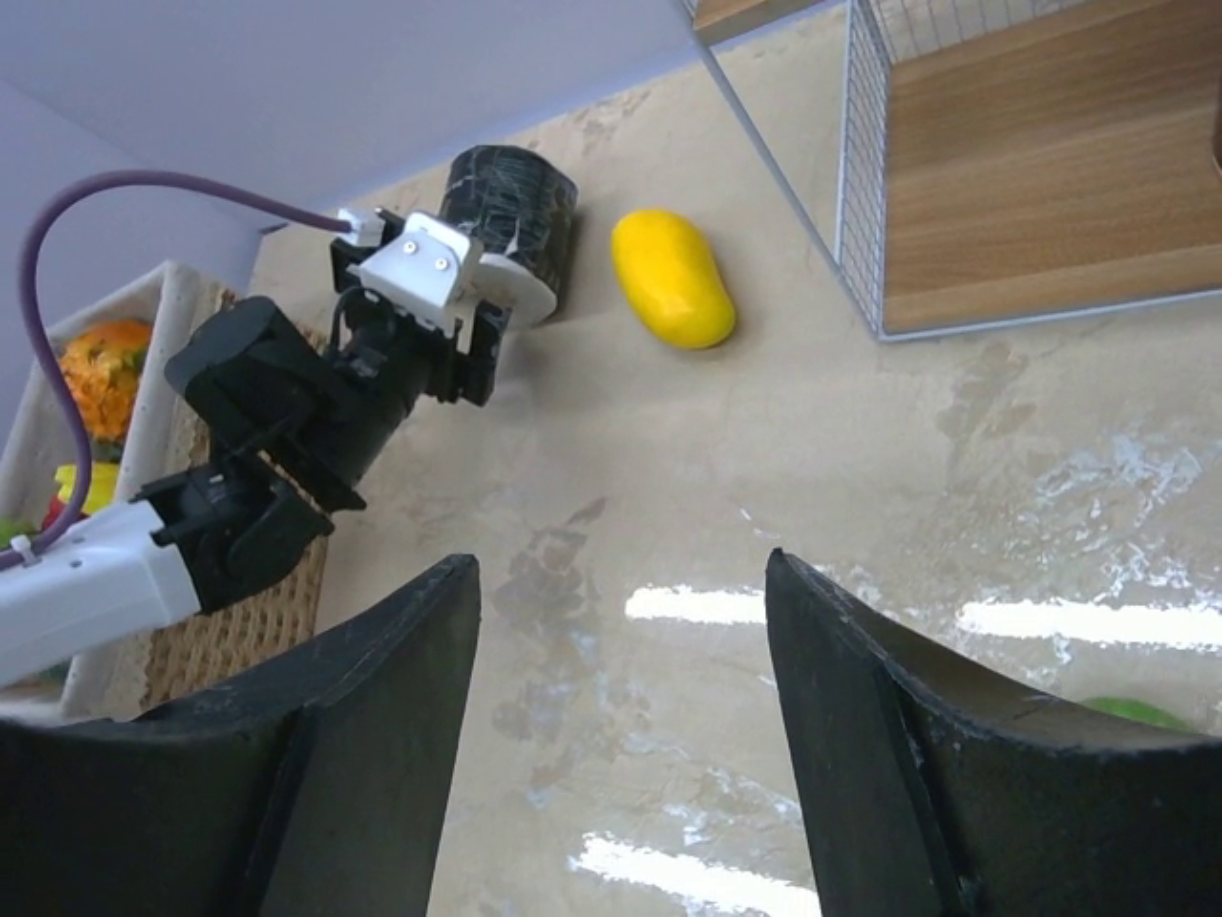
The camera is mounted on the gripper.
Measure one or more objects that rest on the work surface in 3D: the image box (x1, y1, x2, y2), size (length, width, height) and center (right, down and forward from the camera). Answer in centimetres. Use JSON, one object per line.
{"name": "yellow plastic vegetable", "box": [611, 210, 735, 350], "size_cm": [10.0, 6.0, 5.3], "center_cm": [4.7, -11.3, 50.4]}

